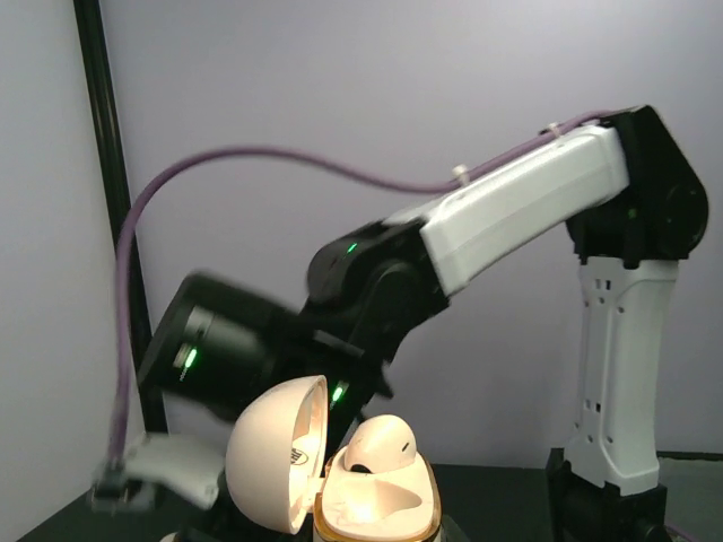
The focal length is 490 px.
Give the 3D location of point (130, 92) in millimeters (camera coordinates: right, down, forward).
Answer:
(-412, -320, 886)

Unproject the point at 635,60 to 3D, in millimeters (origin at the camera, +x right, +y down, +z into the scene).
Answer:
(369, -284, 649)

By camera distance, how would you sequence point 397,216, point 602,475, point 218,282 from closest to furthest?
point 218,282 < point 397,216 < point 602,475

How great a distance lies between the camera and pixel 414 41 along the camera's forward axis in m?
0.73

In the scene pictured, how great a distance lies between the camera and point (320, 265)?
12.21 inches

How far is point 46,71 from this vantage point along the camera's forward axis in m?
0.80

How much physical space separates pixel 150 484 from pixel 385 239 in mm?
195

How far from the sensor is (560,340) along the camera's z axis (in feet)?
2.41

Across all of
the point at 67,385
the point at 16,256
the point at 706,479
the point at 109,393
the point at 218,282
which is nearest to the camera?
the point at 218,282

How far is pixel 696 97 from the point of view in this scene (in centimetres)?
63.4

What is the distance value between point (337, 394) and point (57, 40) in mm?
867

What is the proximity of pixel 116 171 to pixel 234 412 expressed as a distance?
2.568ft

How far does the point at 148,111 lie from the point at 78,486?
65.0 centimetres

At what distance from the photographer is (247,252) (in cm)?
86.8

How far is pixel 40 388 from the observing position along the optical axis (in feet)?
2.49

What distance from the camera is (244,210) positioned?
85.7cm

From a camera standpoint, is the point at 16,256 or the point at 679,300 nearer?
the point at 679,300

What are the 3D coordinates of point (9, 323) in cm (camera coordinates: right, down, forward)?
(-51.1, 7.6, 72.1)

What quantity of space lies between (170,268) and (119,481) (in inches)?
27.26

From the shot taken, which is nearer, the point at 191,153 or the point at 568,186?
the point at 568,186

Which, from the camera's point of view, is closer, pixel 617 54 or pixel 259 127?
pixel 617 54

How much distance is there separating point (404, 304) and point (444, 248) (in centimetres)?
4.8

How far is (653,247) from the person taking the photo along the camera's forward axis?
14.39 inches
